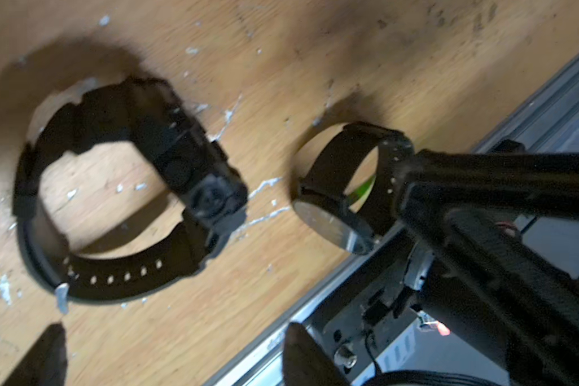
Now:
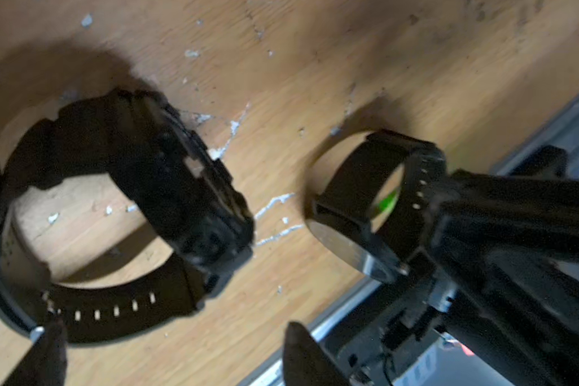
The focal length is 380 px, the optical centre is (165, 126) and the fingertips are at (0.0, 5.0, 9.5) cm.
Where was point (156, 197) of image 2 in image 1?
[169, 159]
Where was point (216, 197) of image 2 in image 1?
[217, 161]
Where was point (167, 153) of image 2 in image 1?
[178, 124]
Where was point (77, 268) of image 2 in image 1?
[91, 241]
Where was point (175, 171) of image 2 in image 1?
[184, 139]
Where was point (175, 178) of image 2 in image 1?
[184, 145]
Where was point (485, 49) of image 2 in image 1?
[446, 51]
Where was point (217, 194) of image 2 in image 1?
[217, 160]
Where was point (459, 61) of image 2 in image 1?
[423, 61]
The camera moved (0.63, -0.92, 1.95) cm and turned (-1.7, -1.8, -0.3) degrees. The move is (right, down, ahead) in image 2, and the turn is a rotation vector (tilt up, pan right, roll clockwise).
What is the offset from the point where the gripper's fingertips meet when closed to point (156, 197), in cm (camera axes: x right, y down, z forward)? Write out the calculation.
In image 1: (169, 159)
Lens distortion: small
Without the rotation = (169, 159) rotated by (1.7, 1.8, 0.3) degrees = (181, 148)
Disparity in y = 148 - 197 = -49 px
Pixels from centre = 148 - 126 = 22 px
Depth = (focal length * move down - pixels from centre * move ahead) / disparity = (380 * (-0.92) - 22 * 1.95) / (-49) = (-349.6 - 42.9) / (-49) = -392.5 / (-49) = 8.0 cm
Right of the camera = (x - centre x) * depth / focal length = (156 - 165) * 8.0 / 380 = -0.2 cm
Down from the camera = (y - centre y) * depth / focal length = (197 - 126) * 8.0 / 380 = 1.5 cm
Offset = (right, down, depth) - fingertips = (-0.2, 1.5, 8.0) - (0.0, 5.0, 9.5) = (-0.2, -3.5, -1.5) cm
Would the fingertips close on that exact spot? no
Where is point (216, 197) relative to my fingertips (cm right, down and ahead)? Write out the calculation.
In image 1: (217, 161)
Lens distortion: small
Without the rotation = (217, 161) rotated by (1.7, 1.8, 0.3) degrees = (229, 150)
Disparity in y = 150 - 197 = -47 px
Pixels from centre = 150 - 126 = 24 px
Depth = (focal length * move down - pixels from centre * move ahead) / disparity = (380 * (-0.92) - 24 * 1.95) / (-47) = (-349.6 - 46.8) / (-47) = -396.4 / (-47) = 8.4 cm
Right of the camera = (x - centre x) * depth / focal length = (216 - 165) * 8.4 / 380 = 1.1 cm
Down from the camera = (y - centre y) * depth / focal length = (197 - 126) * 8.4 / 380 = 1.6 cm
Offset = (right, down, depth) - fingertips = (1.1, 1.6, 8.4) - (0.0, 5.0, 9.5) = (1.1, -3.4, -1.1) cm
Would the fingertips close on that exact spot? no
